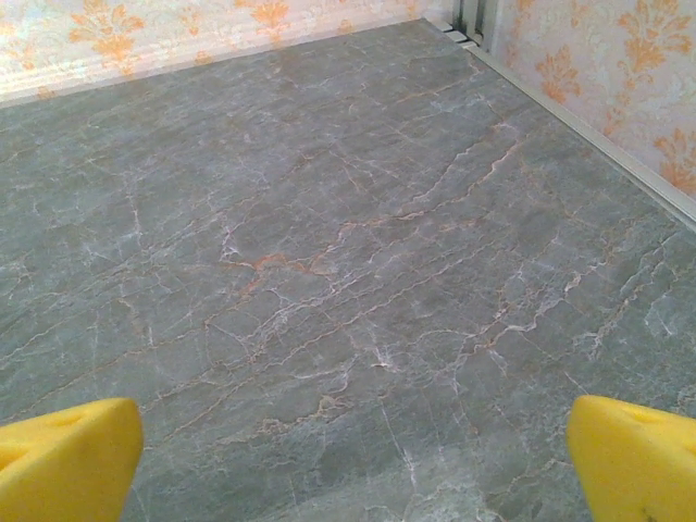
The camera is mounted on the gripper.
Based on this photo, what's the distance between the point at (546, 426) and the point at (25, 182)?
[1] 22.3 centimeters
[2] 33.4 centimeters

2

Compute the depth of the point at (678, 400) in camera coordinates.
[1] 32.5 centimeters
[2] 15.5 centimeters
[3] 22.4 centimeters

2

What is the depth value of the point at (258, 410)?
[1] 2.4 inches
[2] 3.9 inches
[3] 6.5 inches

3

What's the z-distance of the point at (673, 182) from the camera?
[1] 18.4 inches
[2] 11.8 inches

2

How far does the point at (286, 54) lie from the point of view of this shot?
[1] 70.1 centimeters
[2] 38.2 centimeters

2

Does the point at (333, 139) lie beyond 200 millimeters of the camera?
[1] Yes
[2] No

1

